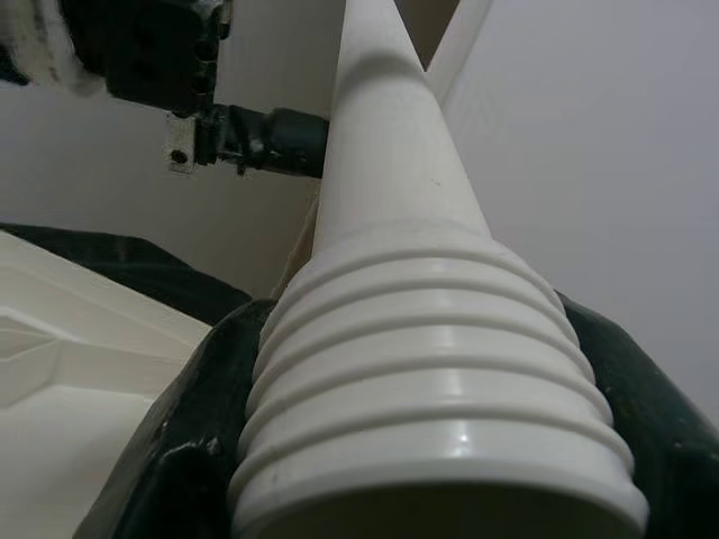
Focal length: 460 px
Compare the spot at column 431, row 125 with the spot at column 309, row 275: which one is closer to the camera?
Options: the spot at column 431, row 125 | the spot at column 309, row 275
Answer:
the spot at column 309, row 275
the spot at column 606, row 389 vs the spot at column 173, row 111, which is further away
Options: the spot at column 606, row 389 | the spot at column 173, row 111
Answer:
the spot at column 173, row 111
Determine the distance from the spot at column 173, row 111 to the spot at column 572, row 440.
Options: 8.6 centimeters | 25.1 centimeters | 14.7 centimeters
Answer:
14.7 centimeters
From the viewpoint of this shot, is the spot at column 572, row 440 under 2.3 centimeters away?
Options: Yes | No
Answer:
No
